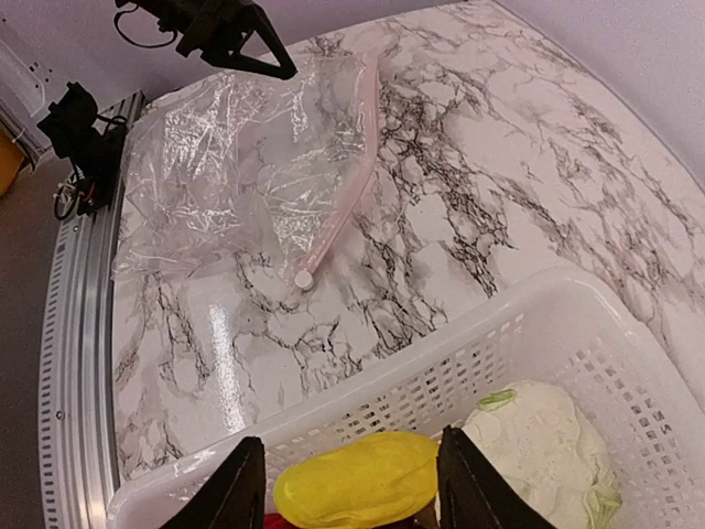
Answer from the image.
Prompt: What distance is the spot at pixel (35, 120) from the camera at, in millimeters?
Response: The depth is 388 mm.

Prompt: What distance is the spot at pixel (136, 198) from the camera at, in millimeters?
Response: The depth is 470 mm.

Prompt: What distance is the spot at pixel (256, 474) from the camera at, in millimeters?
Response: The depth is 84 mm.

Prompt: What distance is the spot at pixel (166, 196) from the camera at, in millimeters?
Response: The depth is 455 mm.

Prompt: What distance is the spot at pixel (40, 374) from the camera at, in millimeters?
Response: The depth is 359 mm.

